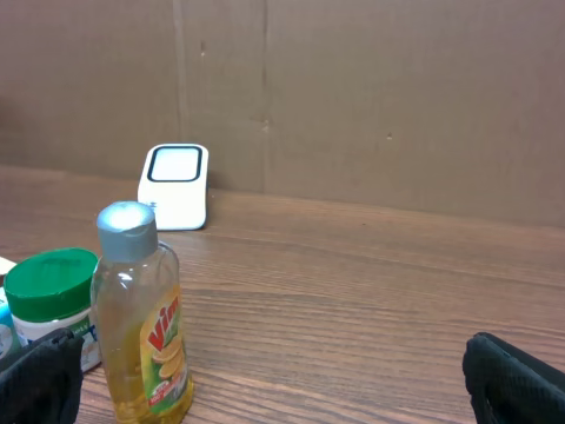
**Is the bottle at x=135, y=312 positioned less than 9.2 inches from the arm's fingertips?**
Yes.

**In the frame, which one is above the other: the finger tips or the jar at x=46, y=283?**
In the frame, the jar at x=46, y=283 is above the finger tips.

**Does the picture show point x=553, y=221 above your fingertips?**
Yes.

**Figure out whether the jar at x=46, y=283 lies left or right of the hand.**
Left for the jar at x=46, y=283.

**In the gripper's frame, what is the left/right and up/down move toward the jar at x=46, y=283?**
The alignment correction needed for the jar at x=46, y=283 in the tool frame is 6.8 inches to the left and 3.7 inches down.

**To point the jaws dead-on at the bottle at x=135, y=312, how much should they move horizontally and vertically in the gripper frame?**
Shift 3.3 inches to the left and 2.8 inches down.

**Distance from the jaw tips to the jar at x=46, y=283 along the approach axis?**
Close to 6.2 inches.

